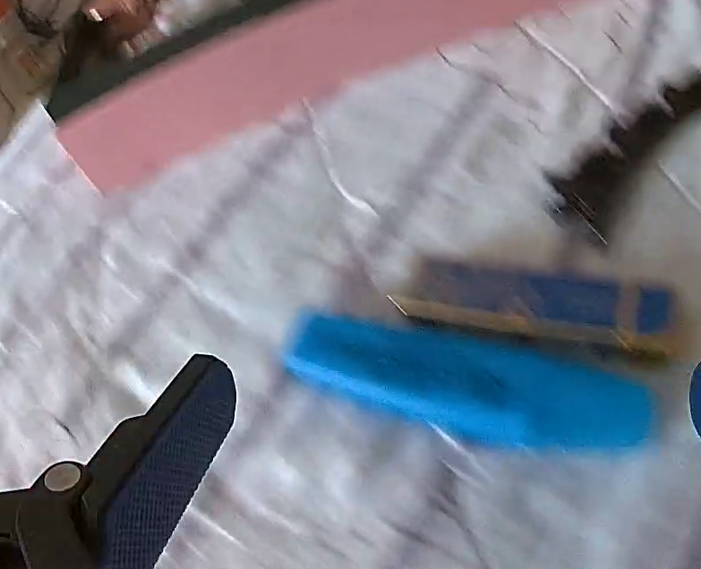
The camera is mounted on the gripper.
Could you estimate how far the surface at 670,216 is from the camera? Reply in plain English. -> Roughly 15.5 cm.
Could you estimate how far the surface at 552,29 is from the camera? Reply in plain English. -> Roughly 22.1 cm.
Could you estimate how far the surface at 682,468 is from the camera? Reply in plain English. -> Roughly 11.5 cm.
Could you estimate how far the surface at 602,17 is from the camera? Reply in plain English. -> Roughly 21.6 cm.
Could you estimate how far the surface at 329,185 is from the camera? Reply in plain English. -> Roughly 20.8 cm.
